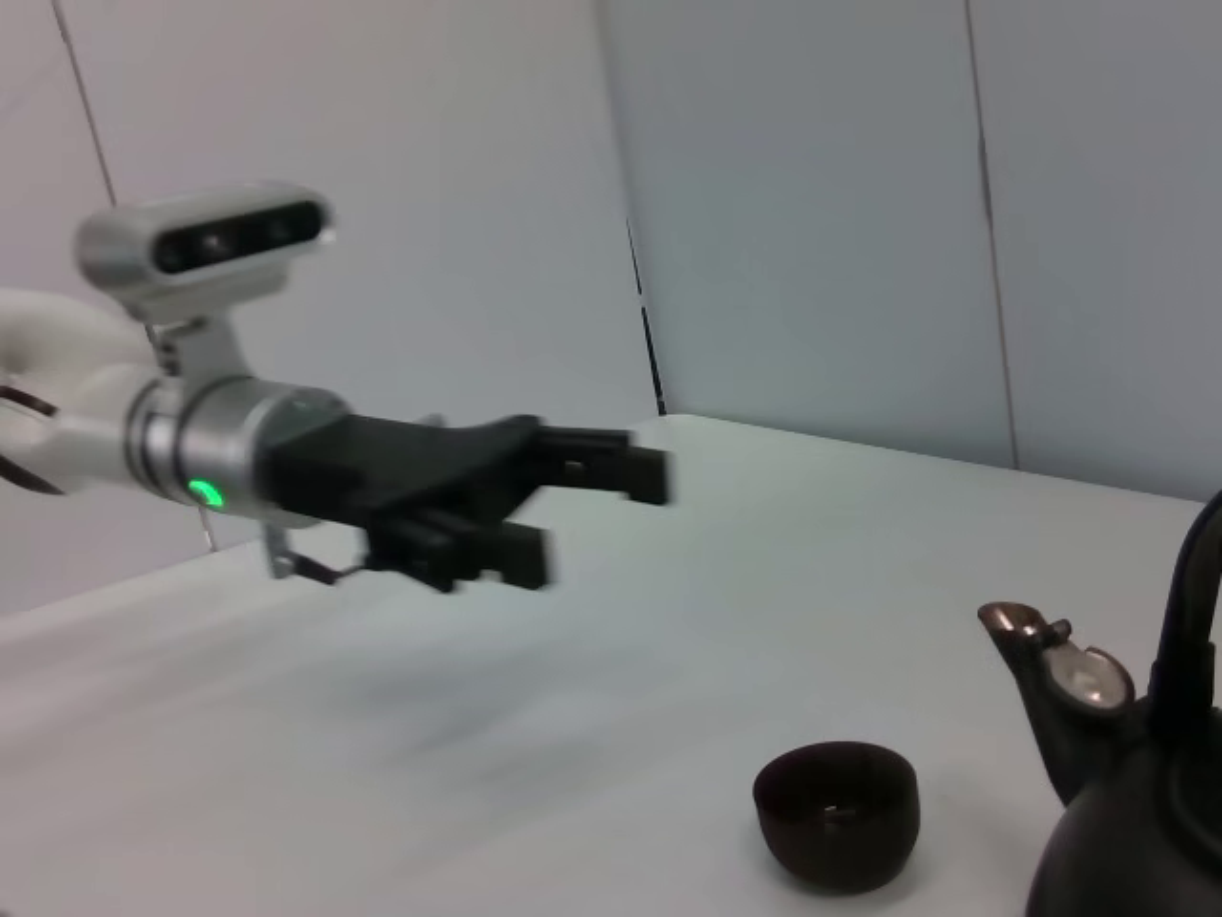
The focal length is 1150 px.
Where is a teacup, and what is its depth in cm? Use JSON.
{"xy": [835, 816], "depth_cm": 36.8}
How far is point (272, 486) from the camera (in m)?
0.449
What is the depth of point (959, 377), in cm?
73.8
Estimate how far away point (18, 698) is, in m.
0.643
